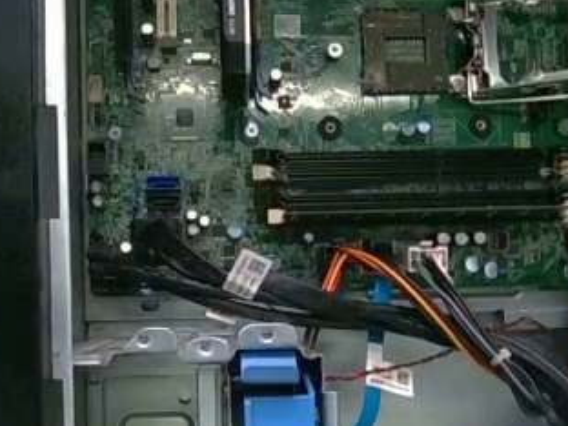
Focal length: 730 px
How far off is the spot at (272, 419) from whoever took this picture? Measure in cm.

21.0

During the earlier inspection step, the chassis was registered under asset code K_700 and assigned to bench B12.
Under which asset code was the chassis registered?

The chassis was registered under asset code K_700.

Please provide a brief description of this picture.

The picture shows the inside of an open computer, with a green circuit board, bundled cables and a blue plastic part in a metal case.

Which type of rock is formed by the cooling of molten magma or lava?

Igneous rock is formed when molten magma or lava cools and solidifies.

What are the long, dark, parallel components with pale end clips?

Memory module slots

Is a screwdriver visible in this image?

No, it is not.

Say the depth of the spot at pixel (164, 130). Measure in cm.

36.2

